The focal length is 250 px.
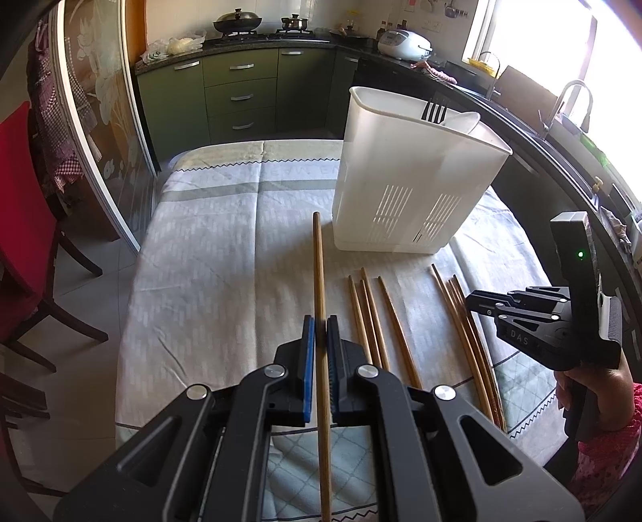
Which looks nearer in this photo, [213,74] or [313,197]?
[313,197]

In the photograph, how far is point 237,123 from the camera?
55.39 inches

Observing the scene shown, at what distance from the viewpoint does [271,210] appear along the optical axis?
289 mm

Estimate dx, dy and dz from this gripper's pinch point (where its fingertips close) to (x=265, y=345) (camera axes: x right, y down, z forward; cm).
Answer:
(-4.6, 3.5, 6.9)

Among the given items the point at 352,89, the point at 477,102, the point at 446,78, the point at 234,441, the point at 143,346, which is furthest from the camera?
the point at 446,78

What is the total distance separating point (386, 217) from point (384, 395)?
179 mm

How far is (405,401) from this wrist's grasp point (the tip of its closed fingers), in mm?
73

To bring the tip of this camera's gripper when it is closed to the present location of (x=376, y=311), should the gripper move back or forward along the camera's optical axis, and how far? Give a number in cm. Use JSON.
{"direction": "forward", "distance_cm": 9.7}

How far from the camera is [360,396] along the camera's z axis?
0.07 m

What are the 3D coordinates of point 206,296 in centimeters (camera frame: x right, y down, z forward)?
(-10.8, 3.2, 21.8)

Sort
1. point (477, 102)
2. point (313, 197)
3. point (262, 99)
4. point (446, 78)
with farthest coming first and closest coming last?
1. point (262, 99)
2. point (446, 78)
3. point (477, 102)
4. point (313, 197)

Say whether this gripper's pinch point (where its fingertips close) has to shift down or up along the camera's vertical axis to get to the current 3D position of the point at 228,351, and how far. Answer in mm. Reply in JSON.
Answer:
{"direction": "down", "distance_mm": 41}

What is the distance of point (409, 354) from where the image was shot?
0.666 feet

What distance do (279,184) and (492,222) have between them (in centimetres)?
34.7

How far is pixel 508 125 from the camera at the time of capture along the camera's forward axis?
56.8cm

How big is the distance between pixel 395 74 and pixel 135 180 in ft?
4.51

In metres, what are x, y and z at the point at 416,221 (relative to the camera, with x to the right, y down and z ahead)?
(0.094, -0.041, 0.223)

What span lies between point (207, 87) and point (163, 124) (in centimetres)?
36.2

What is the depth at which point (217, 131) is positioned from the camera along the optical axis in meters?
1.39

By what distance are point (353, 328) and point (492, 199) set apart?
385 millimetres

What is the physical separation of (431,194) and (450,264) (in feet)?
0.39

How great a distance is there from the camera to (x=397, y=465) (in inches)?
1.63

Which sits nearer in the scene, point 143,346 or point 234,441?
point 234,441

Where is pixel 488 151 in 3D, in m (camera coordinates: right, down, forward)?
(0.135, -0.089, 0.148)

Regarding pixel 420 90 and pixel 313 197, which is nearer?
pixel 313 197

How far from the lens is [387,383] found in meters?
0.07

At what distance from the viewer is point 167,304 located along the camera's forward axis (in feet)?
0.68
